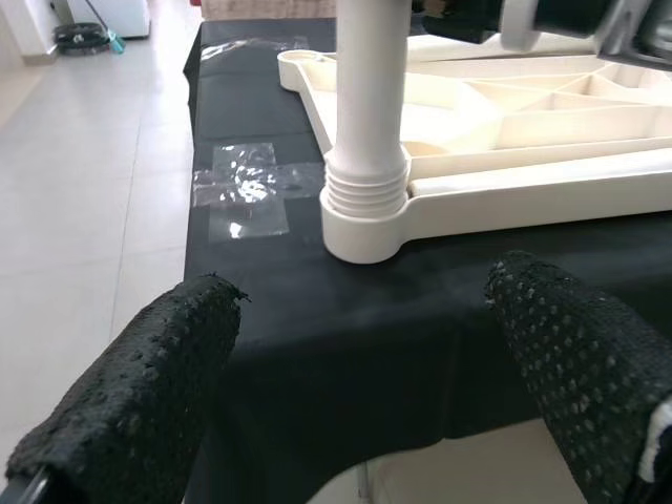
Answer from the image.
The socket at pixel [361, 226] appears at a camera distance of 27.7 centimetres.
Between the spot at [365, 341] and the spot at [543, 284], the more distant from the lens is the spot at [365, 341].
The z-distance from the camera to the spot at [402, 221] is 29.6 centimetres.
